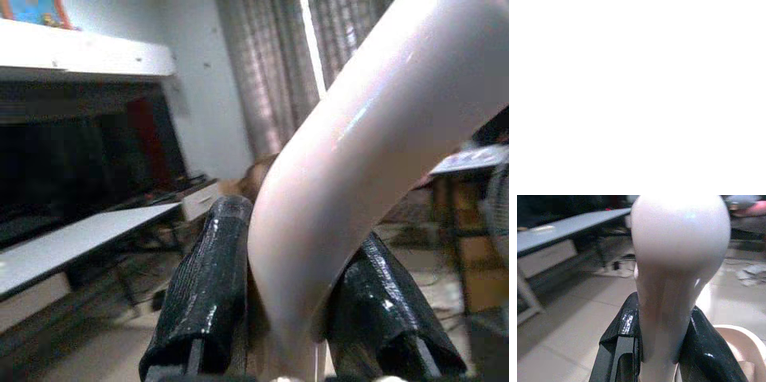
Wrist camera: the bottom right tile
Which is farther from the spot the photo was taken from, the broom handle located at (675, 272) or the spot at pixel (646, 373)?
The spot at pixel (646, 373).
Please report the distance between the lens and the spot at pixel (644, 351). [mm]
70 mm.
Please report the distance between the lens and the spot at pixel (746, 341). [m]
0.485 m.
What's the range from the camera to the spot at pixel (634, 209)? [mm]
57 mm.
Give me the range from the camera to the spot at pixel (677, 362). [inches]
3.0 in.
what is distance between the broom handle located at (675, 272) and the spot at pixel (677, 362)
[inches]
1.9 in.
